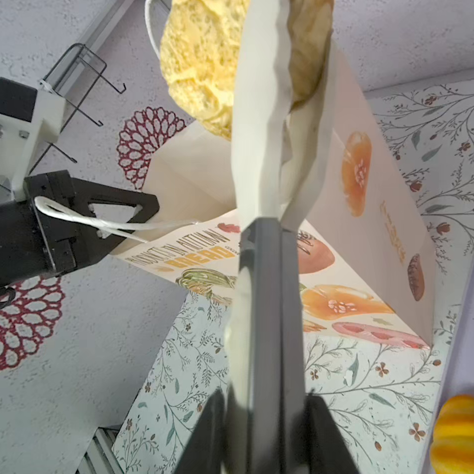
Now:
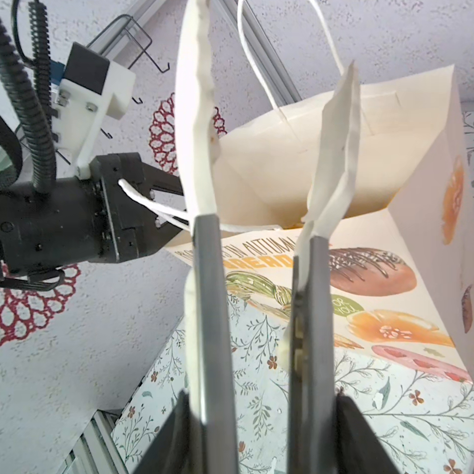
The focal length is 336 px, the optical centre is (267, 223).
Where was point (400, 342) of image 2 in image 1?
[351, 316]
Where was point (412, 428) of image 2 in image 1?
[379, 399]
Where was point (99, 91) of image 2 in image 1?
[28, 119]
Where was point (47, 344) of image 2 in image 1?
[39, 369]
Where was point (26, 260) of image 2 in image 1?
out of view
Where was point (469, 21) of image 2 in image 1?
[402, 3]
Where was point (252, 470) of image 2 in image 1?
hidden
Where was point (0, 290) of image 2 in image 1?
out of view
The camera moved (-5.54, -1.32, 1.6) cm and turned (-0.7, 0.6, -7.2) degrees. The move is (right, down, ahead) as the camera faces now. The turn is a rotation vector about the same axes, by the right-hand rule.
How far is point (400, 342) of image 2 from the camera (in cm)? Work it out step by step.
Same point in image 1: (351, 316)
Lens distortion: small, but non-square pixels can throw off triangulation
Estimated depth ≈ 31.1 cm
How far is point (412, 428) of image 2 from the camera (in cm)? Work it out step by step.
Same point in image 1: (379, 399)
Lens distortion: small, but non-square pixels can throw off triangulation
Estimated depth ≈ 34.5 cm
